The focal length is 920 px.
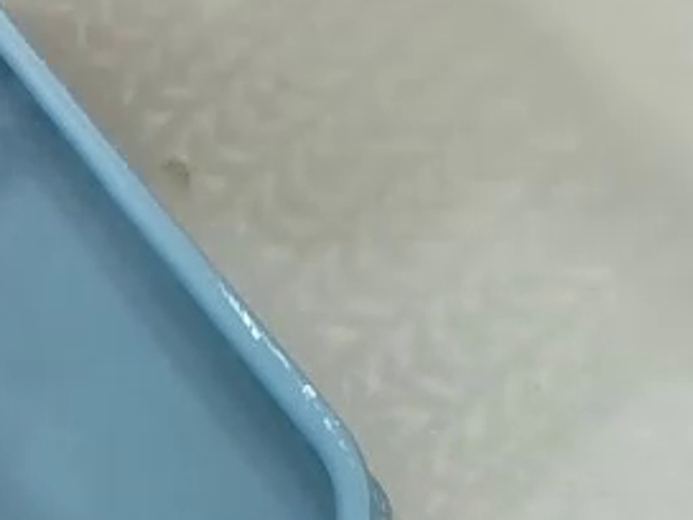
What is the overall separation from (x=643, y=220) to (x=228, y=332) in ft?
0.552

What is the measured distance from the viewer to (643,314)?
0.271 m

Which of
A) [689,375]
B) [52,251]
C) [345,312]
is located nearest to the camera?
[689,375]

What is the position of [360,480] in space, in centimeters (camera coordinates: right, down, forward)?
(0.2, 3.6, 14.7)

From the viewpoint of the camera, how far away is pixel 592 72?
29.7cm

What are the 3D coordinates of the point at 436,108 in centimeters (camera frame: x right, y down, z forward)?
(3.0, -5.0, 30.2)

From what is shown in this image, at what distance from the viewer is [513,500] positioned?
0.861 ft

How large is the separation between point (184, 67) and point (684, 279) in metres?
0.186

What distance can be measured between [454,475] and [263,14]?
17.4cm

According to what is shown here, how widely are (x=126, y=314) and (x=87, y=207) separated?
0.138ft

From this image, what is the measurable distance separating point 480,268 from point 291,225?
6.3 cm

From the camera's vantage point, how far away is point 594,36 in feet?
0.986

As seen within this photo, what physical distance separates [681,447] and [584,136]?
10.3 centimetres

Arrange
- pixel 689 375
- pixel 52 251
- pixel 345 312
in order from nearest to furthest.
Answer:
pixel 689 375, pixel 345 312, pixel 52 251

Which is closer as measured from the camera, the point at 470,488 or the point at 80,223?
the point at 470,488

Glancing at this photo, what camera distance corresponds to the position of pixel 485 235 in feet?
0.942

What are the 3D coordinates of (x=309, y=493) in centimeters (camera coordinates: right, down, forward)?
(-1.1, 7.0, 27.2)

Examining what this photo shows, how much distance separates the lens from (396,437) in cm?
27.4

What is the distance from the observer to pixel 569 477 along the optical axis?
26.1cm

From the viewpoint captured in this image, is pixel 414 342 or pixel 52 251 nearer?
pixel 414 342

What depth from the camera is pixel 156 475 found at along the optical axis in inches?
11.09

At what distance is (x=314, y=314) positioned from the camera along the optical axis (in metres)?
0.290

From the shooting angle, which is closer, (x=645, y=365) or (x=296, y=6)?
(x=645, y=365)
